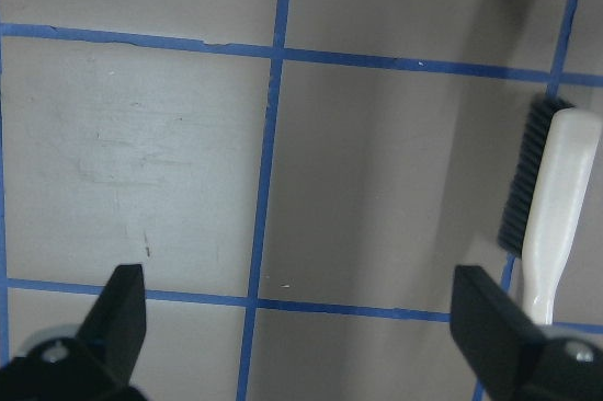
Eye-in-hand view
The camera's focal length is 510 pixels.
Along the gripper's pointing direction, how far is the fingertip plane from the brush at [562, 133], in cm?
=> 24.6
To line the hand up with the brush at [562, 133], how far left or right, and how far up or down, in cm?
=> right by 21.5, then up by 0.6
